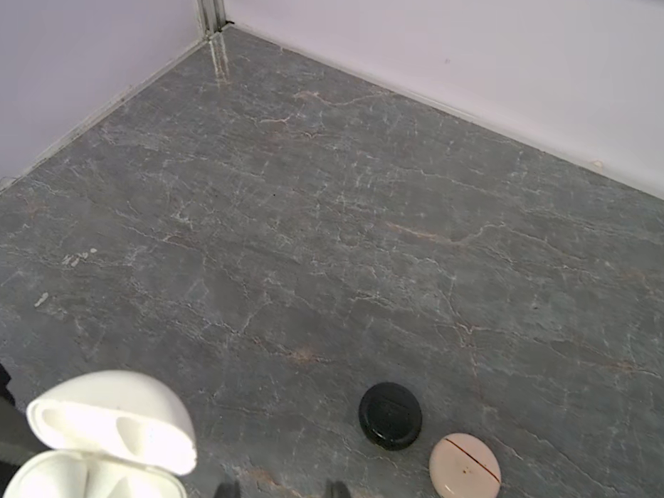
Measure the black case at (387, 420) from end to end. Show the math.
True span ≈ 4.9 cm
Opposite edges: (376, 444), (405, 386)
Apparent span = √((405 − 376)² + (444 − 386)²) = 65 px
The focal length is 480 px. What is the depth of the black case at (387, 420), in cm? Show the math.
Depth = focal length × true span ÷ apparent span = 480 × 4.9 ÷ 65 = 36.2 cm
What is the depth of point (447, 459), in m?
0.356
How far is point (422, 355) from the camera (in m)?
0.425
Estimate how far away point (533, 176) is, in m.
0.538
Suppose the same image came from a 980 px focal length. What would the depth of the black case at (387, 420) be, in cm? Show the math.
Depth = focal length × true span ÷ apparent span = 980 × 4.9 ÷ 65 = 73.9 cm
